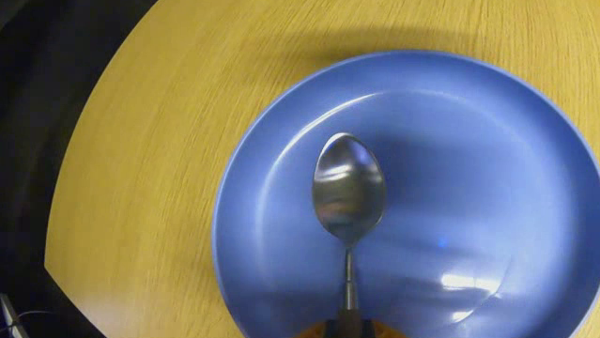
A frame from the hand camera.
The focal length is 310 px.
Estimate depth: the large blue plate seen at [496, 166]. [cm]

13.7 centimeters.

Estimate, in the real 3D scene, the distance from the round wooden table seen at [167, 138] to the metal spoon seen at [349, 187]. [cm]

17.5 centimeters.

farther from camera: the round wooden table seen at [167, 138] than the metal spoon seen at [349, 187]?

Yes.

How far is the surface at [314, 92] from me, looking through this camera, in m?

0.166 meters.

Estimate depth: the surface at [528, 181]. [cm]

12.7 centimeters.

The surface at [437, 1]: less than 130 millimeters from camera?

No.

